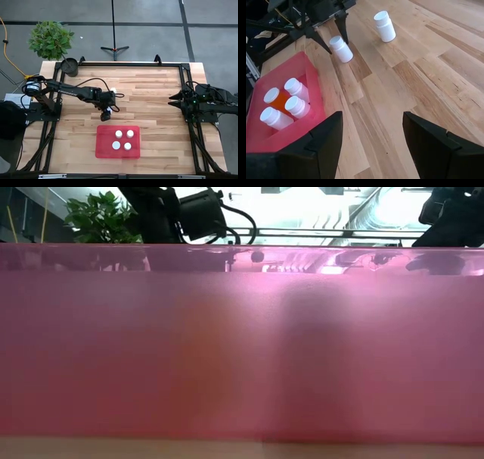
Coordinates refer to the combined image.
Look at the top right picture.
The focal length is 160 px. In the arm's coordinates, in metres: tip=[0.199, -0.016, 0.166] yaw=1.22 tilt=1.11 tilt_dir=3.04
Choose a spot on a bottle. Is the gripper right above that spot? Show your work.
Bottle: pixel (341, 48)
Where the gripper would land: (423, 173)
Error right in the image: about -0.127 m
Error up in the image: about 0.305 m
Image right, in the arm's axes = (cos(yaw), sin(yaw)) = (cos(1.22), sin(1.22)) = (0.344, 0.939)
Image up, in the arm's axes = (-sin(yaw), cos(yaw)) = (-0.939, 0.344)
Move = error right * image right + error up * image up = -0.127 * (0.344, 0.939) + 0.305 * (-0.939, 0.344) = (-0.330, -0.014) m
Goal = tip + move = (0.199, -0.016) + (-0.330, -0.014) = (-0.131, -0.030) m
Distance to move = sqrt((-0.330)^2 + (-0.014)^2) = 0.330 m
Lined up (within 0.02 m)? 0.330 >= 0.02, so no
